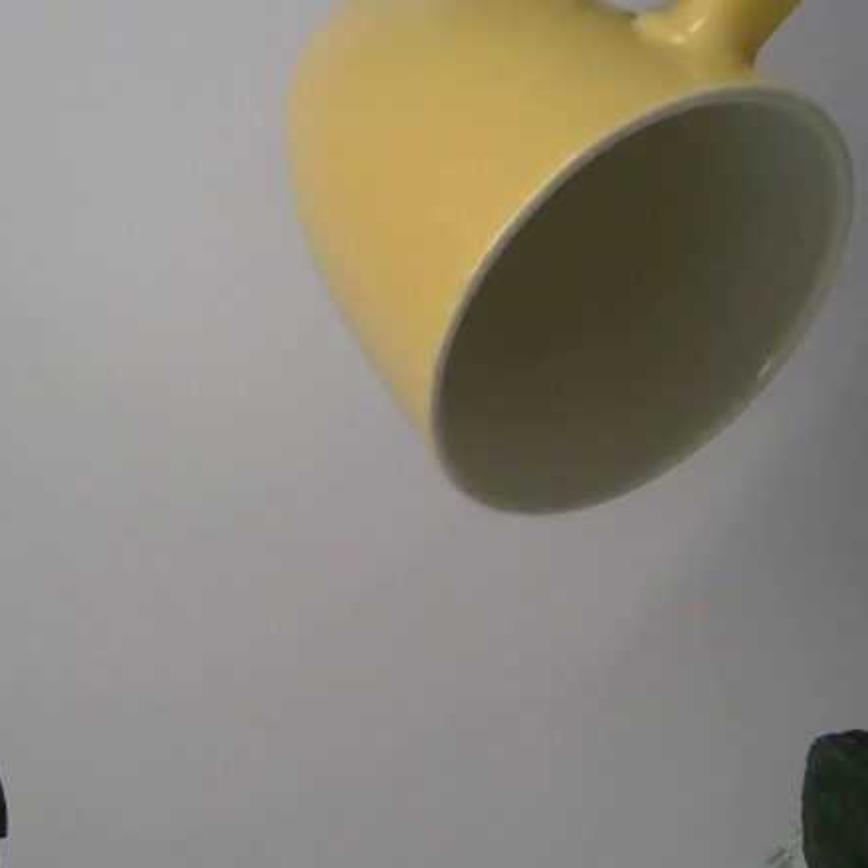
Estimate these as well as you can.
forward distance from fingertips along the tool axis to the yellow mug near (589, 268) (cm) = 11.0
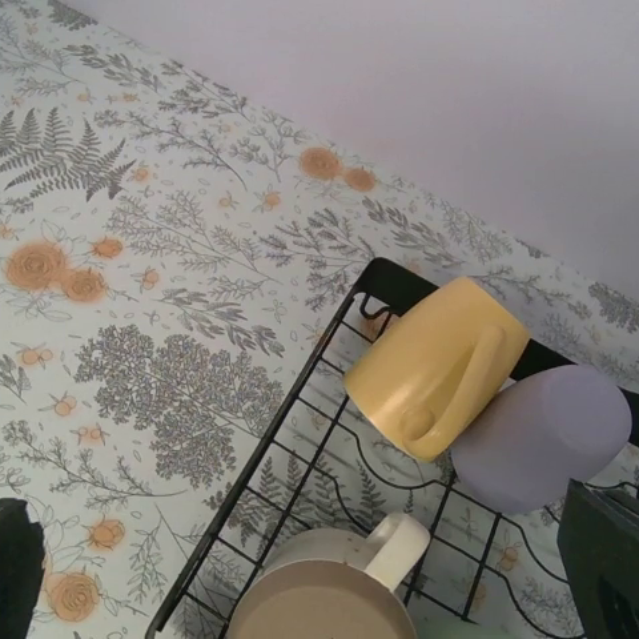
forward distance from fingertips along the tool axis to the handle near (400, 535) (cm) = 14.1
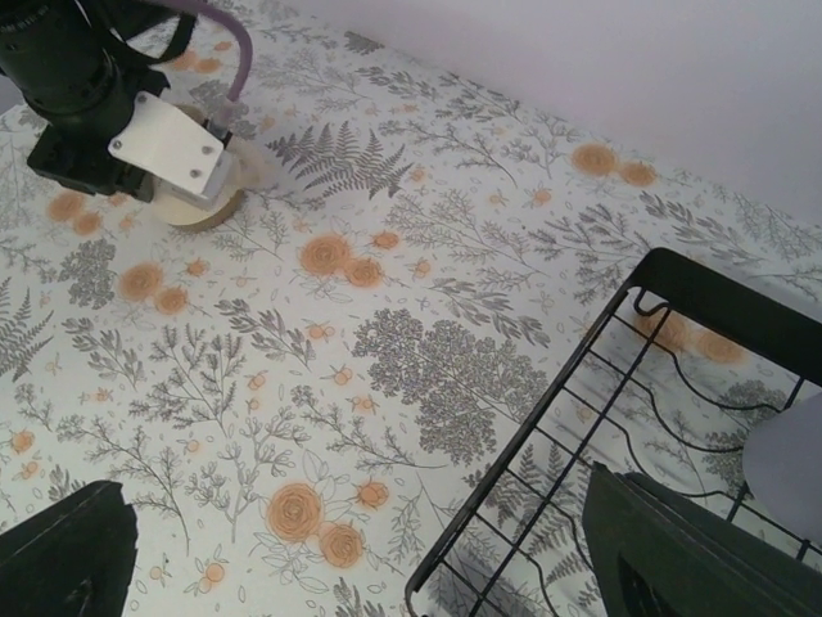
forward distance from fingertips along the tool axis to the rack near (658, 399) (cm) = 26.3
